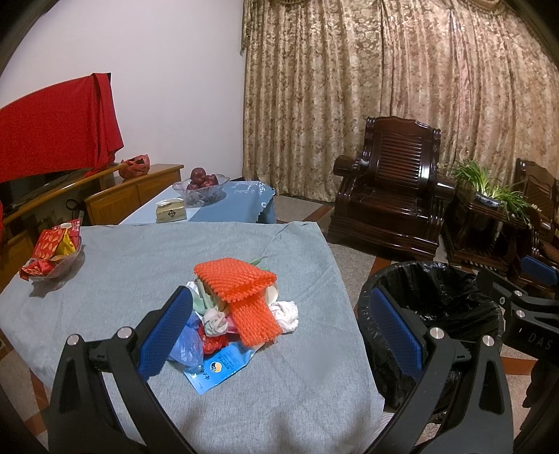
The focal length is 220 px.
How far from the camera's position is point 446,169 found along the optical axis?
1.43 metres

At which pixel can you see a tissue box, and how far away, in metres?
(171, 211), 0.725 metres

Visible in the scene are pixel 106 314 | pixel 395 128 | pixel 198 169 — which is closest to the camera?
pixel 106 314

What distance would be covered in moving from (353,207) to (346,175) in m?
0.22

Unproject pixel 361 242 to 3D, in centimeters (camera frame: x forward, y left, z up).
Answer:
(155.5, -62.7, -11.6)

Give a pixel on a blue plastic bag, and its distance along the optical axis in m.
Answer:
[188, 346], 0.241 m

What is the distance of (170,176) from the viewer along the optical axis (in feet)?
4.82

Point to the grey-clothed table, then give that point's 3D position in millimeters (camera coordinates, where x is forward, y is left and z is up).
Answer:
(122, 265), at (488, 449, -108)

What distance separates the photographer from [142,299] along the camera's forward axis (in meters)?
0.39

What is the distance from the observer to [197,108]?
188.6 centimetres

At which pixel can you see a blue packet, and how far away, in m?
(217, 370), 0.255 m

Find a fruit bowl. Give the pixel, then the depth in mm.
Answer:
(202, 182), 900 mm

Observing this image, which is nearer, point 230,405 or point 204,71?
point 230,405

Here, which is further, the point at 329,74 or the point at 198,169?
the point at 329,74

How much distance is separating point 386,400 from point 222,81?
279.2 centimetres

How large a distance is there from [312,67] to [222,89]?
3.441ft

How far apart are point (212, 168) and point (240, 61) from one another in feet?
4.83

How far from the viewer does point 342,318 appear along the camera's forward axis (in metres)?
0.34

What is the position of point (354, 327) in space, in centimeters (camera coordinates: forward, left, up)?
(31.2, -12.3, -16.4)

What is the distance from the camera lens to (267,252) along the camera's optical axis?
1.826 feet

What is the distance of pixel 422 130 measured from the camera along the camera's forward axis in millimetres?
1409

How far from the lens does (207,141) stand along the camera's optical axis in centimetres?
214.7
